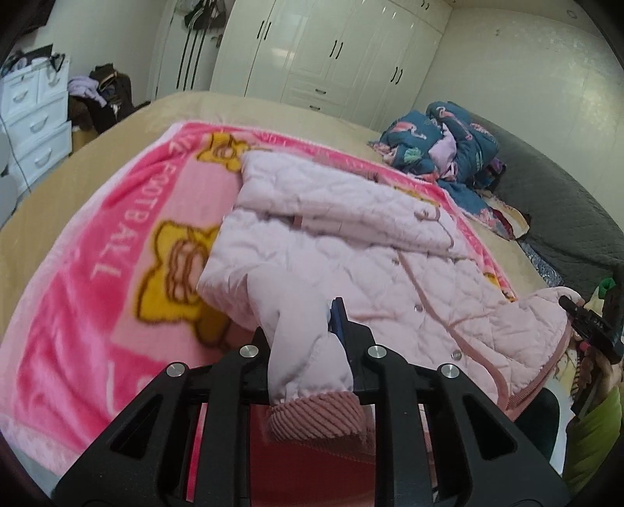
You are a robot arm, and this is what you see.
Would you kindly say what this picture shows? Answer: It shows a bedroom where a black gripper is positioned at the sleeve of a light pink quilted jacket lying on a pink blanket on a bed.
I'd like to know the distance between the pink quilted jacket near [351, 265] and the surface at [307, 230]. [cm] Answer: 8.8
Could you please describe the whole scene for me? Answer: A pale pink quilted jacket is spread out on a bright pink blanket with yellow designs, on top of a bed. Black gripper jaws in the foreground are at one of the jacket's sleeves, and another black device is near a person's hand at the right edge. Behind the bed are white cabinets, a small white chest of drawers and a heap of colourful bedding or fabric by a grey headboard.
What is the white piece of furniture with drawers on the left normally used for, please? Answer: Storing clothes and small belongings.
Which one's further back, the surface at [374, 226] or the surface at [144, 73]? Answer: surface at [144, 73]
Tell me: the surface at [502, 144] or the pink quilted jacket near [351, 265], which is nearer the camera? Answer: pink quilted jacket near [351, 265]
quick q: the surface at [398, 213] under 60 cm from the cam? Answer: yes
